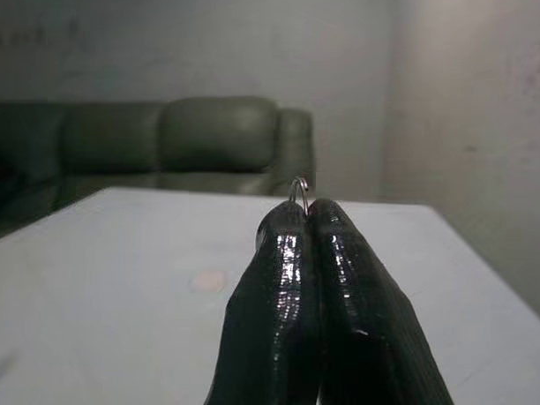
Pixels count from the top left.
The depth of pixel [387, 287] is 67 millimeters.
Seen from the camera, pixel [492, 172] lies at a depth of 754 millimeters.
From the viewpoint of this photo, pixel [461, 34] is 853 millimeters away.
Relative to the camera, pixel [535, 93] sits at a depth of 627 millimeters.
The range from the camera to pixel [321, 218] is 84 millimeters.
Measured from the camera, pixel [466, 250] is 548 millimeters away.
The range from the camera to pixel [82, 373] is 314 millimeters.
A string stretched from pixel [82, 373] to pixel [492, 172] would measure 800 millimeters.
